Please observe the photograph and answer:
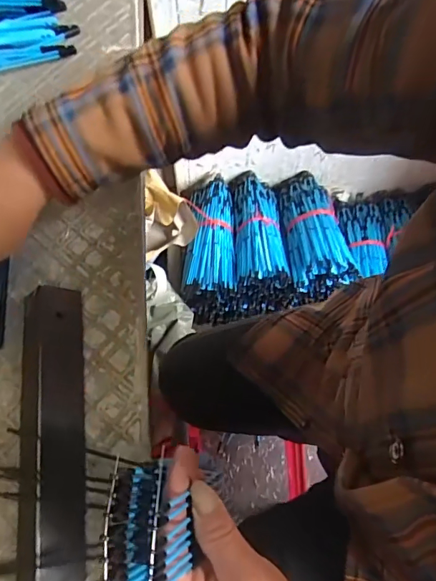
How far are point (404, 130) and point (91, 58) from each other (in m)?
0.34

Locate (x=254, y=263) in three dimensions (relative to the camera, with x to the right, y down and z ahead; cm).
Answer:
(7.8, -5.6, 98.1)

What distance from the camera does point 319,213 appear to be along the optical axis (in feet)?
3.41

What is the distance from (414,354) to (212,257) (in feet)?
2.54

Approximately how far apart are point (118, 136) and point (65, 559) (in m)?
0.28

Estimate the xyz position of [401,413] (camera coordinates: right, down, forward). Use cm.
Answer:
(10.8, 7.3, 26.3)

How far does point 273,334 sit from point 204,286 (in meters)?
0.42

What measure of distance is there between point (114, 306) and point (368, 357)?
0.20m

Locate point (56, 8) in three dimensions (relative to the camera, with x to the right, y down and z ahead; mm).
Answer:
(-166, -285, 471)

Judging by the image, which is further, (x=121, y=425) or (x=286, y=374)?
(x=286, y=374)

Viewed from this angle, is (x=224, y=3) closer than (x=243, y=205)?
Yes

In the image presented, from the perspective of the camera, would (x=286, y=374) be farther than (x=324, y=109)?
Yes

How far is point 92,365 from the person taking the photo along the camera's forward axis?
355 millimetres

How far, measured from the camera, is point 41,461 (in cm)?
30.3

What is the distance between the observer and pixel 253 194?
42.09 inches

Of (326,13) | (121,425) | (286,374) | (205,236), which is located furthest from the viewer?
(205,236)

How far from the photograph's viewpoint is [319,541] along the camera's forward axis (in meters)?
0.50

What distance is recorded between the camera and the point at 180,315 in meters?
0.98

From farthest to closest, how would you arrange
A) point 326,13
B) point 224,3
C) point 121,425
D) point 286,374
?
point 224,3
point 286,374
point 121,425
point 326,13

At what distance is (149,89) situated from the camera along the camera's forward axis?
0.997 ft

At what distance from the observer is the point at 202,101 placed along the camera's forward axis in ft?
1.01

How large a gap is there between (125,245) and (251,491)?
0.80m

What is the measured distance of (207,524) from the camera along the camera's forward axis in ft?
0.79
